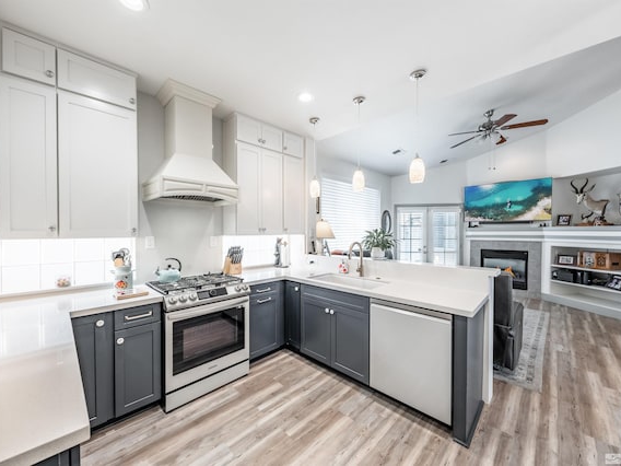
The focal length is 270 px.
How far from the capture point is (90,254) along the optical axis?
2.27 meters

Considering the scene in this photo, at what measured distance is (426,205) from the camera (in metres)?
6.90

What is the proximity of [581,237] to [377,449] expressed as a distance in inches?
216

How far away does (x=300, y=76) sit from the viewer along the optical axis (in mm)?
2413

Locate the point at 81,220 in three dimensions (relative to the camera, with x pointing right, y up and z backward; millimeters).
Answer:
(-1795, 99, -2002)

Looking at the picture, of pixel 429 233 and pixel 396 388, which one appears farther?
pixel 429 233

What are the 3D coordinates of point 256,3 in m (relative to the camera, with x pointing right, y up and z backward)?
(-0.34, 1.44, -1.65)

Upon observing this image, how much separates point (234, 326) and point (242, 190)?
1.49 metres

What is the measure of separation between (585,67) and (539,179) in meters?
2.71

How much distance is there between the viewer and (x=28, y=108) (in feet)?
5.87

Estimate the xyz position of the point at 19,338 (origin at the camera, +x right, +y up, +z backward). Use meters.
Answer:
(-1.39, -0.50, -1.21)

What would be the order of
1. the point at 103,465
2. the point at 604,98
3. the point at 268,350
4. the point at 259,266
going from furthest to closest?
1. the point at 604,98
2. the point at 259,266
3. the point at 268,350
4. the point at 103,465

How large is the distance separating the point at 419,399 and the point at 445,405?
0.61 ft

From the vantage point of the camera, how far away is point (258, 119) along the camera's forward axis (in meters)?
3.25

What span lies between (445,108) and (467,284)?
2477 millimetres

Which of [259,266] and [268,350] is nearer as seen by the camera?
[268,350]

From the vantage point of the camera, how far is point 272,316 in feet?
9.63

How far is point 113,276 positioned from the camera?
235 cm

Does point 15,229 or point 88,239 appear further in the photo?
point 88,239

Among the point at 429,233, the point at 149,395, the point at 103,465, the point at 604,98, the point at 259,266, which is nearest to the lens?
the point at 103,465

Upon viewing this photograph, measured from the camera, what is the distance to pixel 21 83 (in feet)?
5.78

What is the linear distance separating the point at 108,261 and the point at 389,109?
3318 millimetres

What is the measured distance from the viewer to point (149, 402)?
2.01 m
